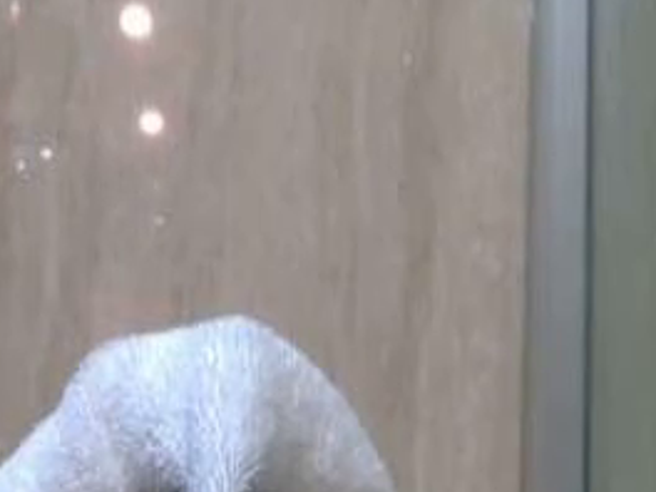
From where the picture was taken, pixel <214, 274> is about 61 cm away.
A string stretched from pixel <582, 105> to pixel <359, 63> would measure 16 cm.
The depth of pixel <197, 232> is 61 cm.
